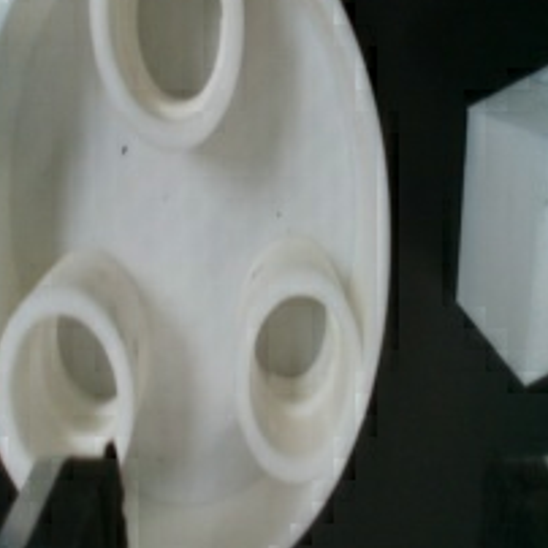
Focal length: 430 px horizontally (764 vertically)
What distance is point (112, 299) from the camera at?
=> 4.4 in.
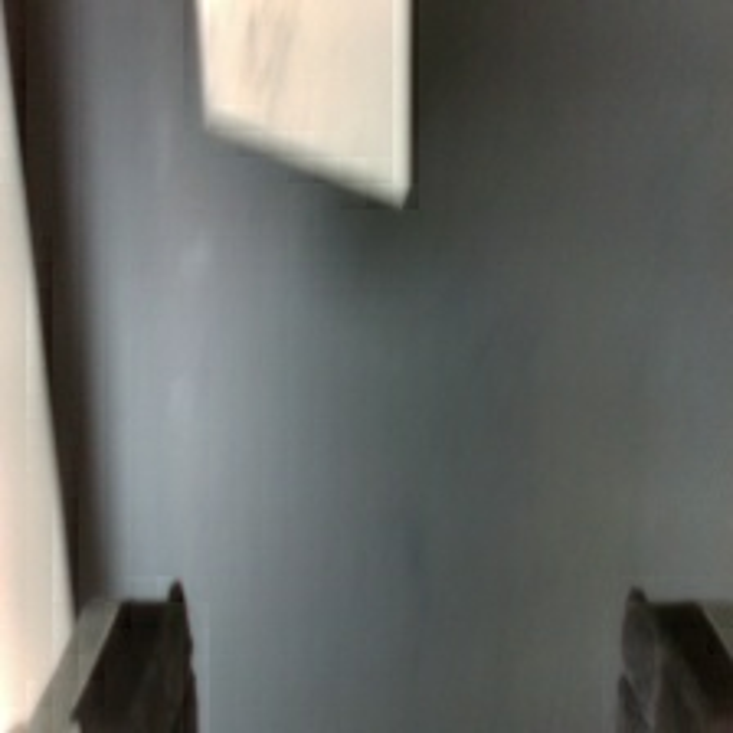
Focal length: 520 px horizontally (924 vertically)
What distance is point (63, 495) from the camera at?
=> 5.8 in.
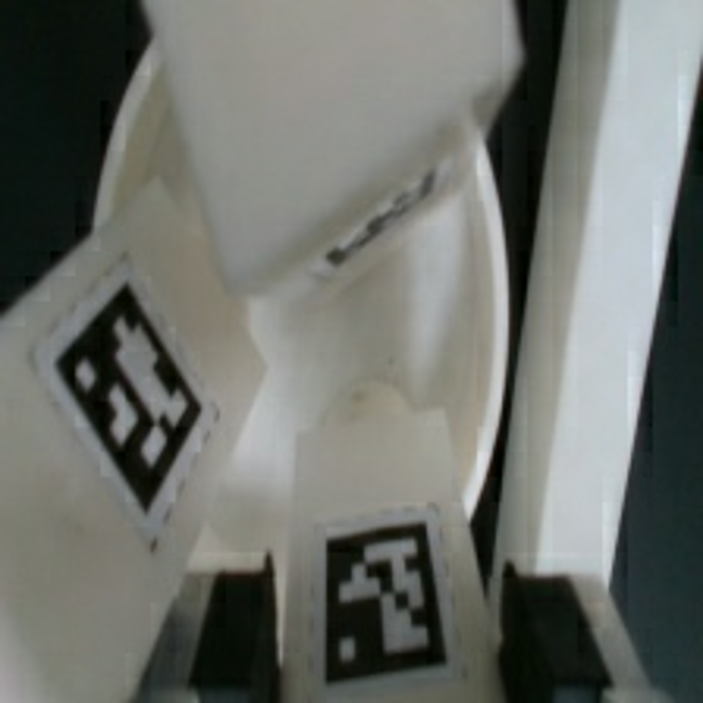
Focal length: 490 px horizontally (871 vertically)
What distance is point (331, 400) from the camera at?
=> 5.8 in.
